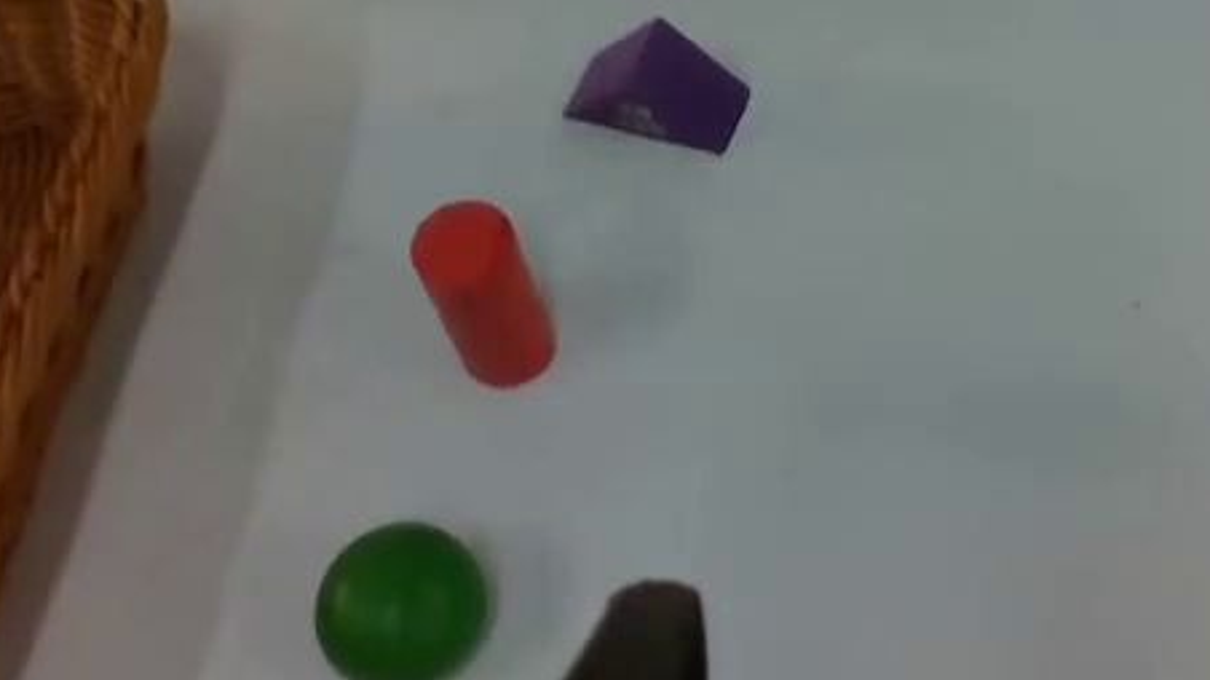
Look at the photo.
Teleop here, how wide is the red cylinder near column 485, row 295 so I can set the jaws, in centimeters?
2.7
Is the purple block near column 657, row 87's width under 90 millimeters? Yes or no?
yes
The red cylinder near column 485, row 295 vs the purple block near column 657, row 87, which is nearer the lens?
red cylinder
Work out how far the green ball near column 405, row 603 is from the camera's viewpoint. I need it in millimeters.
422
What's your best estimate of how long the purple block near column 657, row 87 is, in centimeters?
5.6
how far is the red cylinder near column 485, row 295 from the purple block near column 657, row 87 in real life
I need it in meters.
0.106
